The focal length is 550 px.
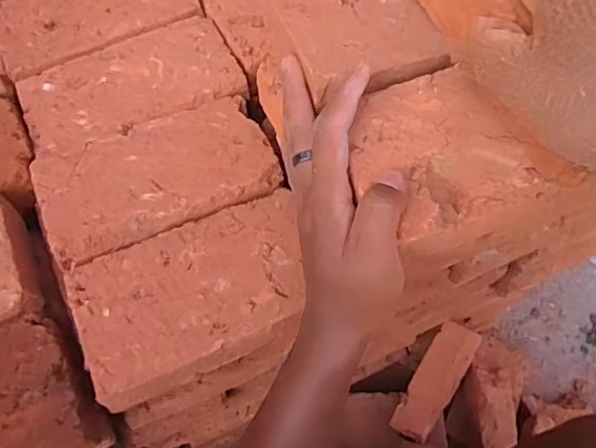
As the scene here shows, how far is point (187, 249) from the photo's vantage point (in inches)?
16.25

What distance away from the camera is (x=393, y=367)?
38.45 inches

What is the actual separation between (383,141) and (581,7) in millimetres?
124

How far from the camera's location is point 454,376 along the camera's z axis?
2.981 feet

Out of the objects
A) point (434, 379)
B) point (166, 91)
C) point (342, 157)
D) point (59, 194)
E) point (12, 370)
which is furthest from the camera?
point (434, 379)

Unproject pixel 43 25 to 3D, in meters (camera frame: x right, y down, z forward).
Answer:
(-0.248, -0.194, 0.516)

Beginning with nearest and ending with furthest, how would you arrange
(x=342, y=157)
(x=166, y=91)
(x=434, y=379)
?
(x=342, y=157), (x=166, y=91), (x=434, y=379)

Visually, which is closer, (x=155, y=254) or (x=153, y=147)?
(x=155, y=254)

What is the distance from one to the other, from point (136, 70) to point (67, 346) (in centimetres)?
25.4

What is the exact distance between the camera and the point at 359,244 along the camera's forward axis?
0.988ft

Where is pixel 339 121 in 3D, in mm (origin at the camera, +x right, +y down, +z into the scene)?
(23, -59, 311)

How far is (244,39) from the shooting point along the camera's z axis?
1.669 feet

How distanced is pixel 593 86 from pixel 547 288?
3.224ft

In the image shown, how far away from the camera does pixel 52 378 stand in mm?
385

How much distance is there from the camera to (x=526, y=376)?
1.035m

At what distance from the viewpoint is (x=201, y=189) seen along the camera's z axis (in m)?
0.435

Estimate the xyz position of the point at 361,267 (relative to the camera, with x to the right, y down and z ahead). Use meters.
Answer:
(0.034, 0.023, 0.300)

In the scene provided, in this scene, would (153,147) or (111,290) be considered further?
(153,147)

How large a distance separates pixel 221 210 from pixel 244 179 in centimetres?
3.2

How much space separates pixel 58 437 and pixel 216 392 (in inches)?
5.88

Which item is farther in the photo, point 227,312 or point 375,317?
point 227,312

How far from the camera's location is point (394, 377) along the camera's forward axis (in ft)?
3.177

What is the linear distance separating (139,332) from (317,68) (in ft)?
0.703
